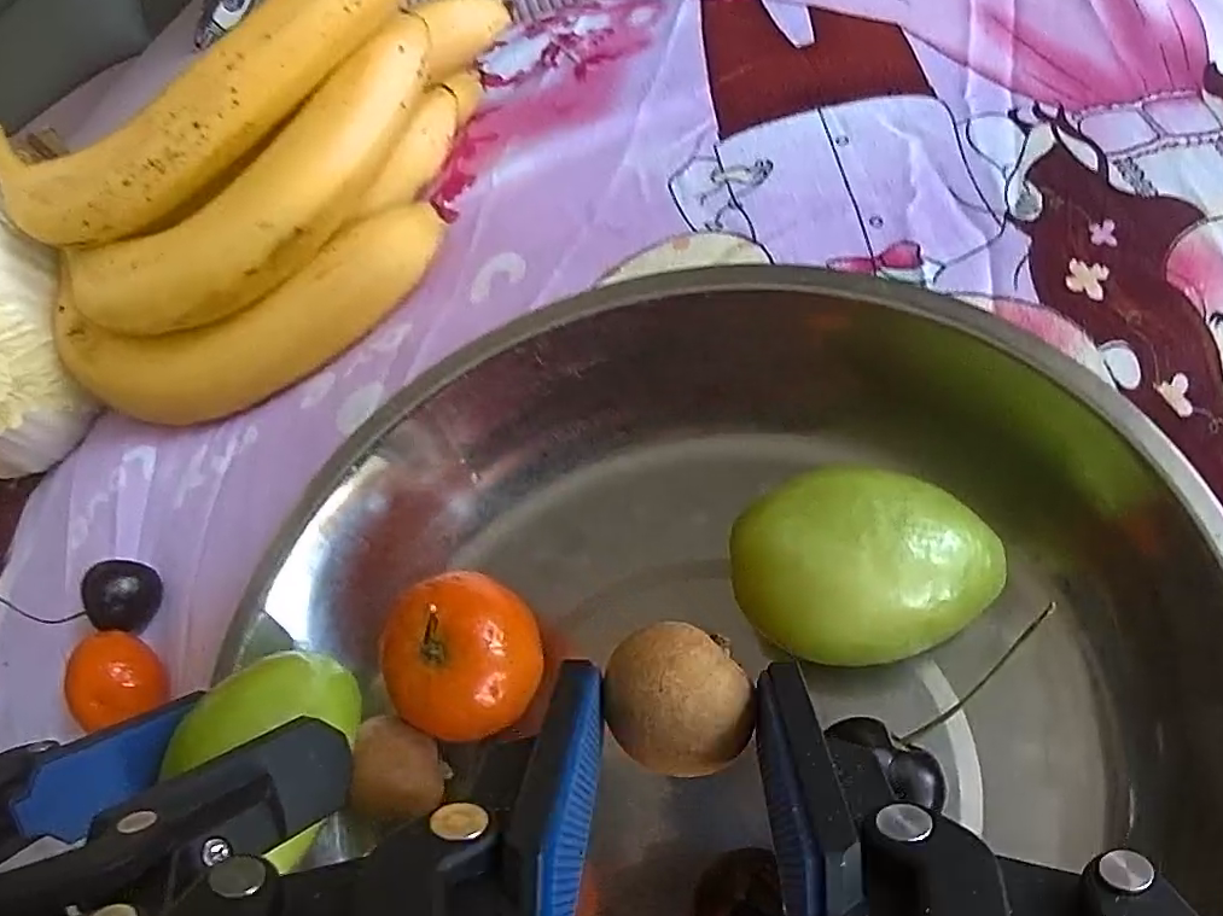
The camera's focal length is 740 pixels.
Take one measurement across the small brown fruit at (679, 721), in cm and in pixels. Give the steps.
True size ≈ 2.7 cm
Edge pixels: (673, 621), (684, 779)
Size in the image = √((684 - 673)² + (779 - 621)²) = 158 px
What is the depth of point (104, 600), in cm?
19.2
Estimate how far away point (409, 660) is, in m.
0.150
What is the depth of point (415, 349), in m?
0.223
